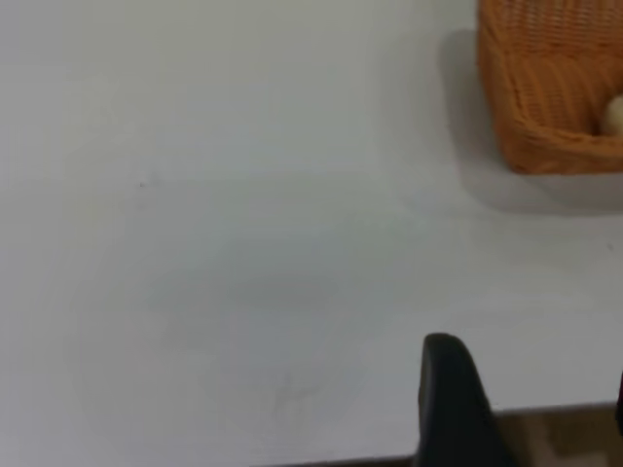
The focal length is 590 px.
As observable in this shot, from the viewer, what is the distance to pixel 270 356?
43.4 centimetres

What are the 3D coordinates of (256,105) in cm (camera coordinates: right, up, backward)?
(-5.5, 12.2, -53.8)

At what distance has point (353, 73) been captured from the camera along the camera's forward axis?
1.839ft

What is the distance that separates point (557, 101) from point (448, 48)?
0.116 meters

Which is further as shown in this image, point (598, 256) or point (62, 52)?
point (62, 52)

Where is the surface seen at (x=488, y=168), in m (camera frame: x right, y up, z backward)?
(0.147, 0.062, -0.519)

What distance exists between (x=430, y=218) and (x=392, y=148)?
0.075 m

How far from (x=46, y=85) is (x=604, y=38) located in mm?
511

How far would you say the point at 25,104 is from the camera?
20.63 inches

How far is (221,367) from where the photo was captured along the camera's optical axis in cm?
42.9

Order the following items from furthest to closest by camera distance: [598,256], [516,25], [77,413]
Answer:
[516,25]
[598,256]
[77,413]

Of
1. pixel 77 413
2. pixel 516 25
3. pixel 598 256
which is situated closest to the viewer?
pixel 77 413

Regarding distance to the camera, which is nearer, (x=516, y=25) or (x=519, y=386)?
(x=519, y=386)

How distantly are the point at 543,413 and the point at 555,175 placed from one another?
0.676ft

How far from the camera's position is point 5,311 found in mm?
439

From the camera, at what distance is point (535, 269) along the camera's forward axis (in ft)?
1.565

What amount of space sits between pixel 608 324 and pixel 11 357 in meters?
0.439

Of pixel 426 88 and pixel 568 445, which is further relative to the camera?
pixel 426 88

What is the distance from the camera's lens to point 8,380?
0.417 metres

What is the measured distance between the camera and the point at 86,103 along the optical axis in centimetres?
52.8

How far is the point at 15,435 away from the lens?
1.318 ft

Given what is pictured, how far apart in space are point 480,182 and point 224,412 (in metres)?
0.282

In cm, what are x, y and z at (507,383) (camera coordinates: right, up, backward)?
(13.7, -10.4, -43.4)
